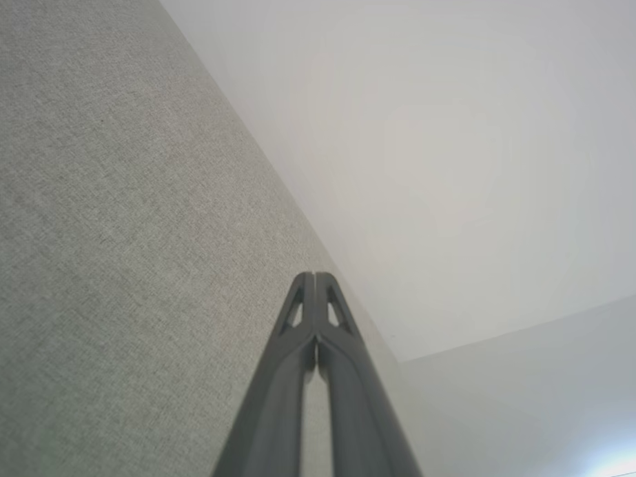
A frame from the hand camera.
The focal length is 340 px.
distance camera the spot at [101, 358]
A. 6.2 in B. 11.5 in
A. 6.2 in
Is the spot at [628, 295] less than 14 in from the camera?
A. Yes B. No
B. No
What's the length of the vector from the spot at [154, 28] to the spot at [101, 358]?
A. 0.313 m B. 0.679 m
A. 0.313 m
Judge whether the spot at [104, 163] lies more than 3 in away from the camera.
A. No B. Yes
B. Yes
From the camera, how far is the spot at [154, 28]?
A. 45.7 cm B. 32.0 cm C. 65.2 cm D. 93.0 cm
B. 32.0 cm
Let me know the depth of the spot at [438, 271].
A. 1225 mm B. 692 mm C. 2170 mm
B. 692 mm
